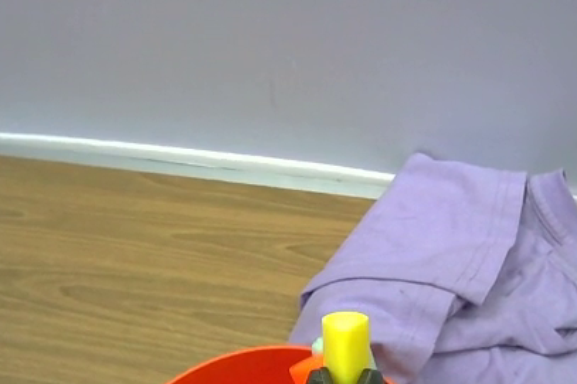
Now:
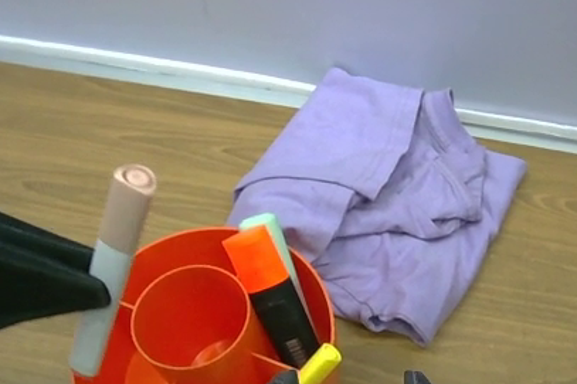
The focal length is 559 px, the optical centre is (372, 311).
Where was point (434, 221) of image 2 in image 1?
[558, 331]
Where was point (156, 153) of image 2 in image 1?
[212, 253]
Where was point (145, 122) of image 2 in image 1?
[201, 219]
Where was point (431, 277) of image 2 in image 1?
out of view
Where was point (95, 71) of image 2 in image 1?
[152, 167]
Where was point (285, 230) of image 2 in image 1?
[371, 344]
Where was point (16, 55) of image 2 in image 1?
[73, 155]
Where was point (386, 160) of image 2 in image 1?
[490, 256]
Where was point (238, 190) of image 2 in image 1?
[306, 294]
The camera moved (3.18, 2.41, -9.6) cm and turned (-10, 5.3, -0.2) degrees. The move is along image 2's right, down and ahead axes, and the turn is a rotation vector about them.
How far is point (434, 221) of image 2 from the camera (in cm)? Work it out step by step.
Match in image 1: (558, 331)
Lens distortion: small
Corrected for the turn = (558, 331) rotated by (10, -5.3, 0.2) degrees = (503, 234)
Parallax in x = 503 - 434 = 69 px
Pixels from centre = 503 - 372 = 131 px
Depth = (focal length * move right - pixels from centre * move ahead) / parallax = (559 * 3.18 - 131 * (-9.6)) / 69 = (1777.62 - (-1257.6)) / 69 = 3035.22 / 69 = 44.0 cm
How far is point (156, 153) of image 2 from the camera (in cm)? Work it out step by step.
Match in image 1: (212, 253)
Lens distortion: small
Corrected for the turn = (212, 253) rotated by (10, -5.3, 0.2) degrees = (148, 147)
Parallax in x = 148 - 156 = -8 px, too small to triangulate
Estimated depth: about 50.2 cm
